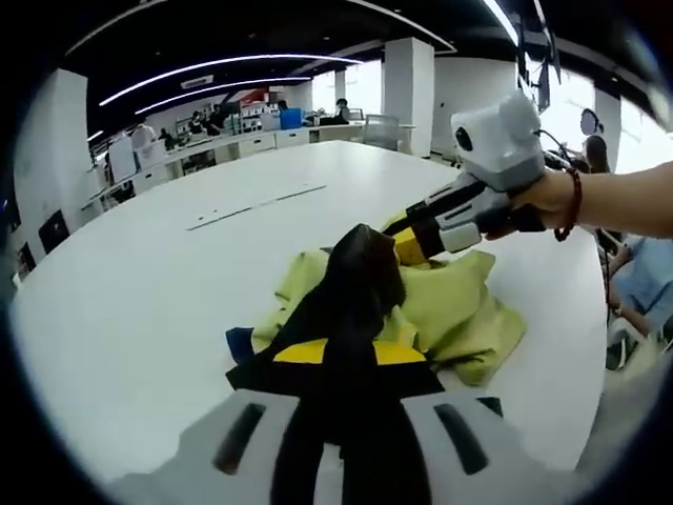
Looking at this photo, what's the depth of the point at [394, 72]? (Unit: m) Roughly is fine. 3.3 metres
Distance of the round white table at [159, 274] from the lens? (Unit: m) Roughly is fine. 0.2 metres
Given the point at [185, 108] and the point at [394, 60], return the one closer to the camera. The point at [394, 60]
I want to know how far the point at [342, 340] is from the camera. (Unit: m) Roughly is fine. 0.1 metres
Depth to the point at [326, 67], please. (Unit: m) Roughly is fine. 5.0 metres
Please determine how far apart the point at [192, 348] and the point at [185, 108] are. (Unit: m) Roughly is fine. 7.1 metres
